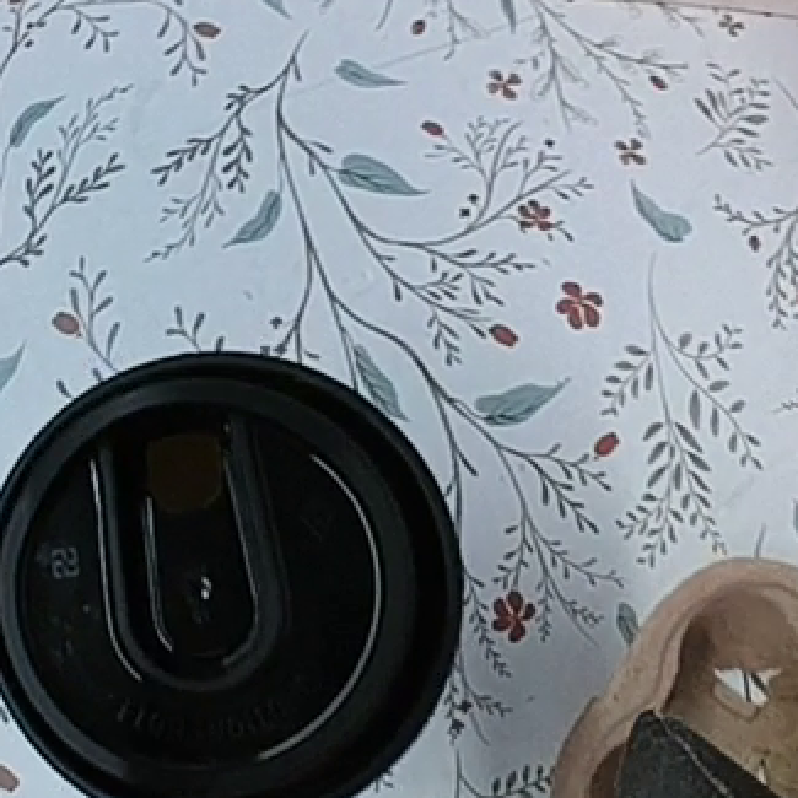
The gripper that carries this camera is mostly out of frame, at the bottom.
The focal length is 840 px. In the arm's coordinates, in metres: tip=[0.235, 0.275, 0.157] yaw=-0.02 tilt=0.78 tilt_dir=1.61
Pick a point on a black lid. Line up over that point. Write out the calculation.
Black lid: at (219, 592)
Spot straight below the gripper: (305, 747)
Error right in the image ≈ -0.014 m
Error up in the image ≈ 0.026 m
Image right, in the arm's axes = (cos(yaw), sin(yaw)) = (cos(-0.02), sin(-0.02)) = (1.000, -0.020)
Image up, in the arm's axes = (-sin(yaw), cos(yaw)) = (0.020, 1.000)
Move = error right · image right + error up · image up = -0.014 · (1.000, -0.020) + 0.026 · (0.020, 1.000) = (-0.013, 0.026) m
Goal = tip + move = (0.235, 0.275) + (-0.013, 0.026) = (0.222, 0.301) m
Distance to move = √((-0.013)² + 0.026²) = 0.029 m
Already lined up (within 0.02 m)? 0.029 ≥ 0.02, so no
